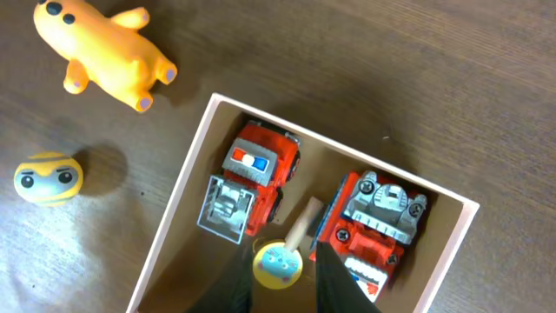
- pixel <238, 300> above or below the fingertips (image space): below
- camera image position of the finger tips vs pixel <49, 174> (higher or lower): lower
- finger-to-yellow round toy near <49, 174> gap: 300 mm
